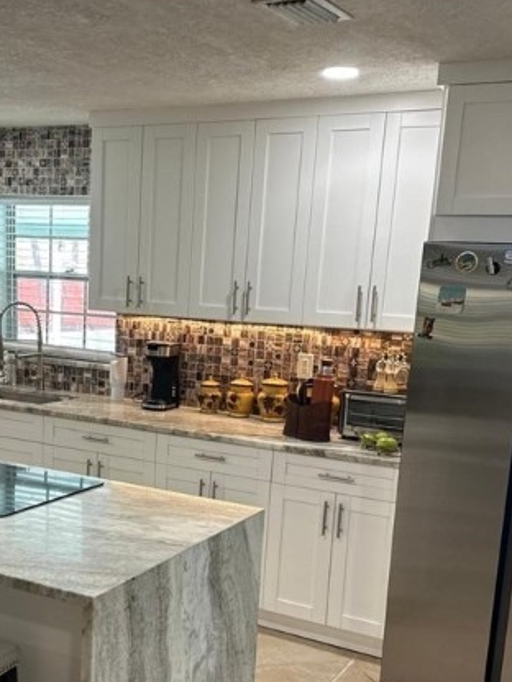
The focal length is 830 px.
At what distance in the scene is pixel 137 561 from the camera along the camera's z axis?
2046 millimetres

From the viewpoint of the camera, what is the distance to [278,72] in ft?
11.5

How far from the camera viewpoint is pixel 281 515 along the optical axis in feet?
12.5

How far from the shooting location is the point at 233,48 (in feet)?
10.2

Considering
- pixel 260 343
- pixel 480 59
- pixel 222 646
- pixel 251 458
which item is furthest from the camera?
pixel 260 343

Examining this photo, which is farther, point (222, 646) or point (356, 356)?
point (356, 356)

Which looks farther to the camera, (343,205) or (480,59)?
(343,205)

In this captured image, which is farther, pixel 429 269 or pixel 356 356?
pixel 356 356

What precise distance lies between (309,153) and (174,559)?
2.47 meters

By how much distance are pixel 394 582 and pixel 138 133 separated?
262 cm

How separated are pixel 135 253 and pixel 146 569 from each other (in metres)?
2.75

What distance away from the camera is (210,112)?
427 centimetres

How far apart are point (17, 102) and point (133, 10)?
6.11 ft

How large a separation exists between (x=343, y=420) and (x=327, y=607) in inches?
34.2

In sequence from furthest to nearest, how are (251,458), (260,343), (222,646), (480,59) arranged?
(260,343), (251,458), (480,59), (222,646)

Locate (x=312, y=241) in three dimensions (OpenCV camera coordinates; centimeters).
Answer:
(26, -47, 410)

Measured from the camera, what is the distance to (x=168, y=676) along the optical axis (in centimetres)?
214

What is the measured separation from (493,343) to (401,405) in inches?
28.9

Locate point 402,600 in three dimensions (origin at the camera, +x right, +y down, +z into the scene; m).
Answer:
(0.60, 1.07, 3.39)

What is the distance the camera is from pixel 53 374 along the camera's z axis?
17.0 feet

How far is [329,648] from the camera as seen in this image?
12.5ft

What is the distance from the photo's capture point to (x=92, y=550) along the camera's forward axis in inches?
82.6

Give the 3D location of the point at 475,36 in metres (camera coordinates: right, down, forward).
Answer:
(0.70, -0.98, 2.93)
